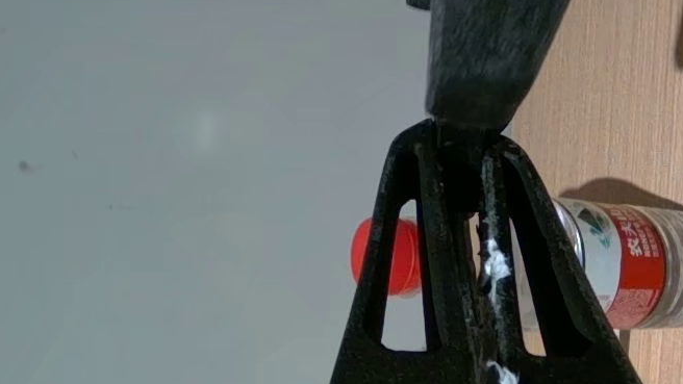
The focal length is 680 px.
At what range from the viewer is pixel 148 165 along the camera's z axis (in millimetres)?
442

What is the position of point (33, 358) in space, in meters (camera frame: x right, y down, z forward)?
(-0.179, 0.098, 0.416)

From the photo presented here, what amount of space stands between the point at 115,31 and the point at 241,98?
8.8 centimetres

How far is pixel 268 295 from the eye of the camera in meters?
0.47

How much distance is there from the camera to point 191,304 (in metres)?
0.45

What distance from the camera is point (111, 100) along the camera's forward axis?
0.43 metres

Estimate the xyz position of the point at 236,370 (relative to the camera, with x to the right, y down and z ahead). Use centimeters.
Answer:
(-6.9, 12.0, 46.5)

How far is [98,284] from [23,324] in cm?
4.5

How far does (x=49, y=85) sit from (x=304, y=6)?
0.574 ft

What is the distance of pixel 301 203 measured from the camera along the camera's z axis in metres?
0.48

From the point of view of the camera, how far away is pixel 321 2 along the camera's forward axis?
0.49 m

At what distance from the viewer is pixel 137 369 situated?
0.44 metres

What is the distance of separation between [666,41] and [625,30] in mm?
43

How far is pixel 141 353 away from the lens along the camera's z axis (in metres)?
0.44

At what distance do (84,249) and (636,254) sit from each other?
318 millimetres

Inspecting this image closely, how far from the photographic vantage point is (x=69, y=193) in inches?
16.70

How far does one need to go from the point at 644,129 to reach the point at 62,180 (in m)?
0.38

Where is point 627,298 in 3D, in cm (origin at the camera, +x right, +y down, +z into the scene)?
(14.3, 5.3, 32.8)
